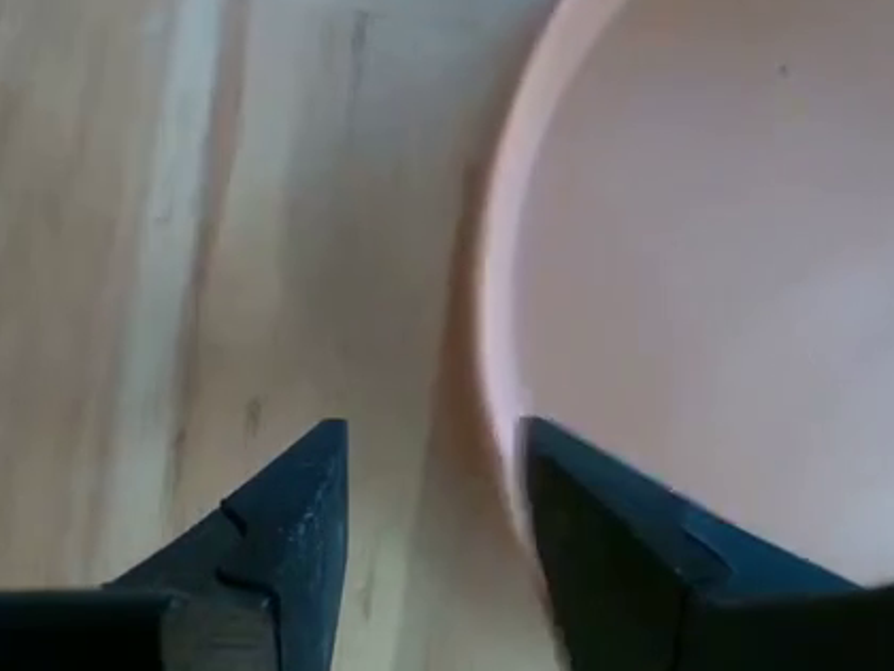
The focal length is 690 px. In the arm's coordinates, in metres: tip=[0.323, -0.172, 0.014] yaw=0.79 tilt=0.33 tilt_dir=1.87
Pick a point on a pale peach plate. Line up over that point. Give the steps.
Pale peach plate: at (760, 299)
Where the gripper would land: (413, 419)
Gap right in the image ≈ 0.072 m
Gap up in the image ≈ 0.022 m
Image right, in the arm's axes = (cos(yaw), sin(yaw)) = (cos(0.79), sin(0.79)) = (0.704, 0.710)
Image up, in the arm's axes = (-sin(yaw), cos(yaw)) = (-0.710, 0.704)
Move = gap right × image right + gap up × image up = 0.072 × (0.704, 0.710) + 0.022 × (-0.710, 0.704) = (0.035, 0.067) m
New position = tip + move = (0.323, -0.172) + (0.035, 0.067) = (0.358, -0.105) m
Length of the move = √(0.035² + 0.067²) = 0.076 m
Already lined up (within 0.02 m)? 0.076 ≥ 0.02, so no
